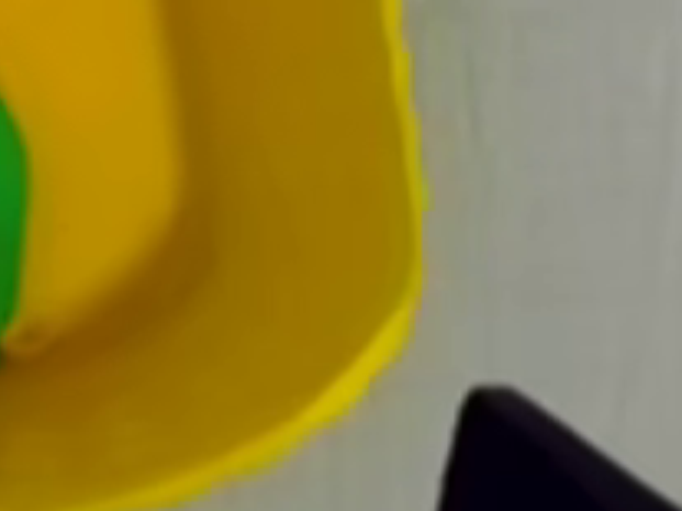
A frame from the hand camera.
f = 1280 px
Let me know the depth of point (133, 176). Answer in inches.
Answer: 15.1 in.
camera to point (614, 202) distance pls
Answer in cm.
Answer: 41.9 cm.
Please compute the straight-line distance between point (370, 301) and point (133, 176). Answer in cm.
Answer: 12.2 cm.
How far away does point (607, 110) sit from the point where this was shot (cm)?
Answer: 41.8 cm.
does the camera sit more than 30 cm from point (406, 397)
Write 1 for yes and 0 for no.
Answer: 1
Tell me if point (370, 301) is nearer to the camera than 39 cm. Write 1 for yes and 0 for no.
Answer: 1
